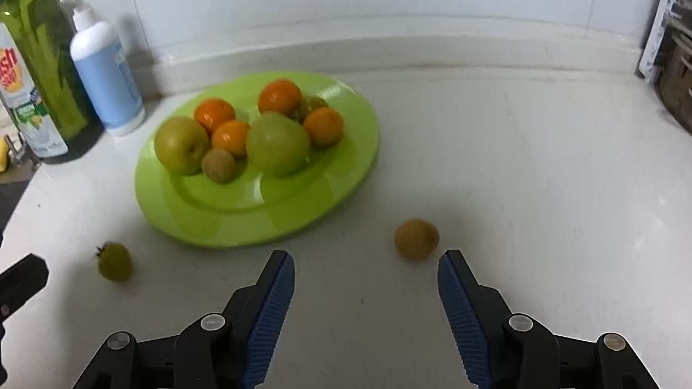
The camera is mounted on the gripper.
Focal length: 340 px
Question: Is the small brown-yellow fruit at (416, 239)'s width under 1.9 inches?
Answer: Yes

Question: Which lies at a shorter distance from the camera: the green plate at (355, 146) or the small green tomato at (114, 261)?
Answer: The small green tomato

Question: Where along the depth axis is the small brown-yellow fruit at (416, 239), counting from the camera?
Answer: Roughly 8.0 inches

